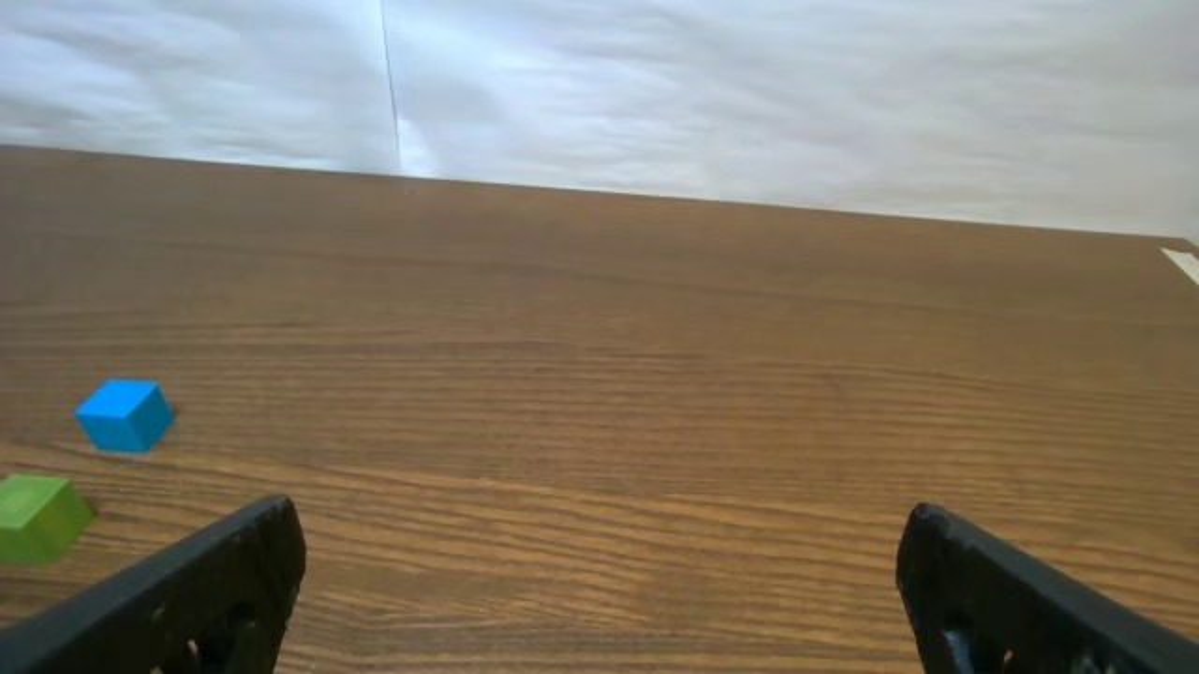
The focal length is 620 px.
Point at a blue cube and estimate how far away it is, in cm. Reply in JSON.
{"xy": [124, 412], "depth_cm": 30.6}
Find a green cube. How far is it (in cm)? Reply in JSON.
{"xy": [38, 515], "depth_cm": 25.7}
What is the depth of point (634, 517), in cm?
29.8
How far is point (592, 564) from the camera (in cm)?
27.6
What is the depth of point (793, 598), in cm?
26.8
